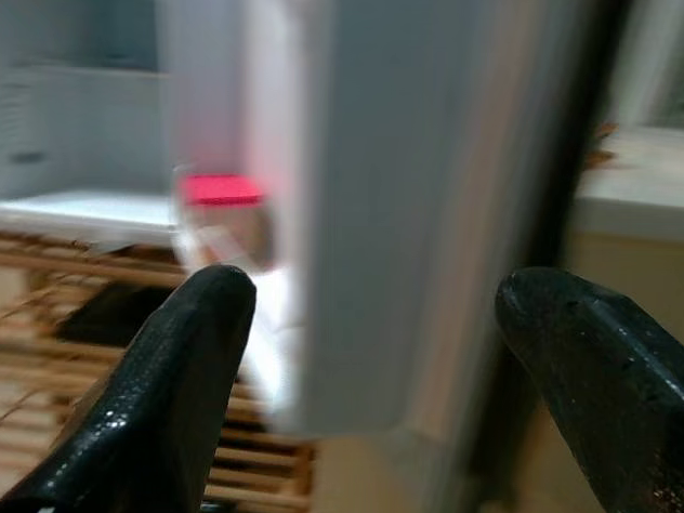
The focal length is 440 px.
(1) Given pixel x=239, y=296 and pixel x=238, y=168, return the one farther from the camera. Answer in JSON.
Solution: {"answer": "pixel x=238, y=168"}
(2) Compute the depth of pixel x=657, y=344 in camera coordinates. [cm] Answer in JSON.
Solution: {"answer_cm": 6.5}
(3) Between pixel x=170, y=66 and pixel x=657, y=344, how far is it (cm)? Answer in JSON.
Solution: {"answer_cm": 40.4}
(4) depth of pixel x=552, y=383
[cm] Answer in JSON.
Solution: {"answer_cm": 8.2}
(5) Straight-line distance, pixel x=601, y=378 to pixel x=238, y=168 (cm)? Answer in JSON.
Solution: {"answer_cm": 38.3}
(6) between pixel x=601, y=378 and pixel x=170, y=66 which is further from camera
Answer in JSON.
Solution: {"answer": "pixel x=170, y=66"}
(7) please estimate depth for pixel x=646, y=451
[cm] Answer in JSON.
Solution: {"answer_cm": 6.2}
